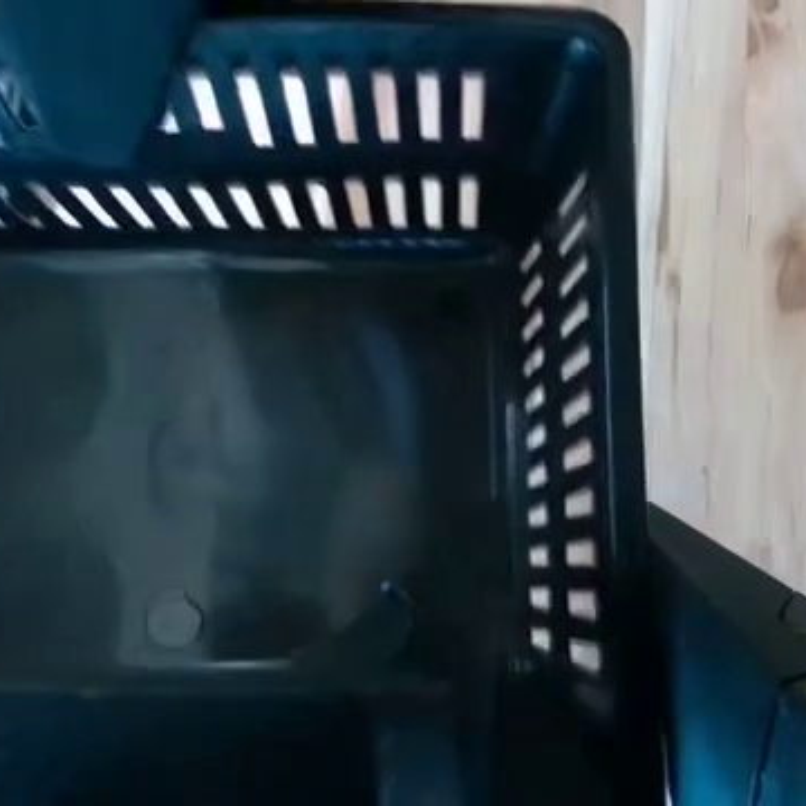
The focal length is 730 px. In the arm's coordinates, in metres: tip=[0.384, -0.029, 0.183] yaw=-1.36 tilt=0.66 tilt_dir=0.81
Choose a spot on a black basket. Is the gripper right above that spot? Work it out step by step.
Black basket: at (216, 383)
Spot straight below the gripper: (740, 540)
Gap right in the image ~ -0.120 m
Gap up in the image ~ 0.043 m
Image right, in the arm's axes = (cos(yaw), sin(yaw)) = (cos(-1.36), sin(-1.36)) = (0.209, -0.978)
Image up, in the arm's axes = (-sin(yaw), cos(yaw)) = (0.978, 0.209)
Move = gap right * image right + gap up * image up = -0.120 * (0.209, -0.978) + 0.043 * (0.978, 0.209) = (0.017, 0.126) m
New position = tip + move = (0.384, -0.029) + (0.017, 0.126) = (0.401, 0.097) m
Length of the move = sqrt(0.017**2 + 0.126**2) = 0.127 m
Lined up (within 0.02 m)? 0.127 >= 0.02, so no
